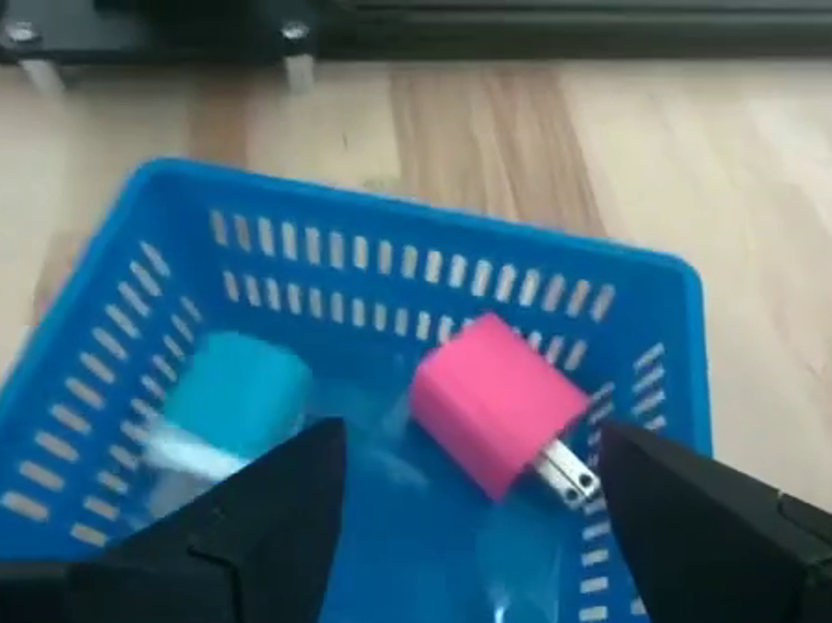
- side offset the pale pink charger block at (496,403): 1 cm to the right.
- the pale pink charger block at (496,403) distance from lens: 16 cm.
